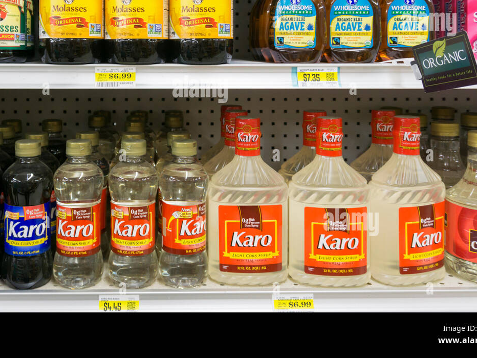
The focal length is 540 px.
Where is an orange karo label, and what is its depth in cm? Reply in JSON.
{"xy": [421, 238], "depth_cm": 75.1}
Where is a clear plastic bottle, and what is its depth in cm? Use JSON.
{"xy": [329, 216], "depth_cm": 74.5}
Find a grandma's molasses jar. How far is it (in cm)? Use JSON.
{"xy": [201, 3], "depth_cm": 74.7}
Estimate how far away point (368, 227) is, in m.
0.766
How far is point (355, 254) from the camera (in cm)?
74.7
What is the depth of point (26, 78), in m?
0.726
